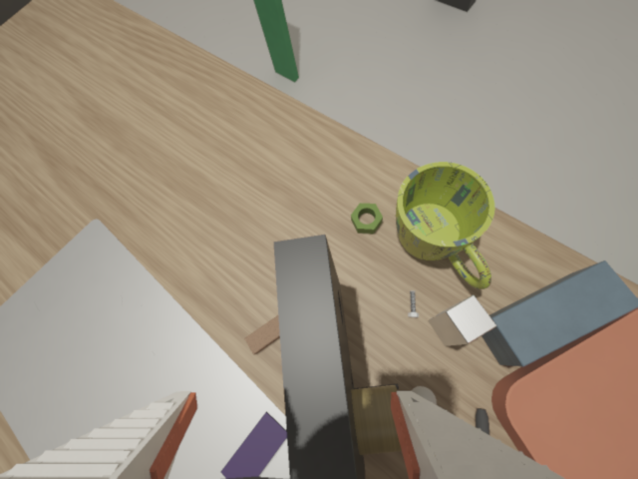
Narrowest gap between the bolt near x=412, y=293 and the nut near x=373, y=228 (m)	0.077m
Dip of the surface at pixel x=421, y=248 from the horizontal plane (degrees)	85 degrees
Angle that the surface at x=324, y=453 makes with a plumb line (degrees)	90 degrees
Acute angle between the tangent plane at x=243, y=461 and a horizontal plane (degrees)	0 degrees
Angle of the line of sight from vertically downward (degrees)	20 degrees
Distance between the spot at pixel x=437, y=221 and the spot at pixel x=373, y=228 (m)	0.074m
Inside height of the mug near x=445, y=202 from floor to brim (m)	0.071m
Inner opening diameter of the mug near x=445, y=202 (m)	0.078m
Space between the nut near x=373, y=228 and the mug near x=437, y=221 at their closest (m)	0.016m
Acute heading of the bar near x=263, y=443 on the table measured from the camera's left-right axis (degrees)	51 degrees
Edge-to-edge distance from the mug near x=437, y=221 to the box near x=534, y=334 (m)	0.024m
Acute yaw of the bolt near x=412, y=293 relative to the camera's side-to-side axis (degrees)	87 degrees
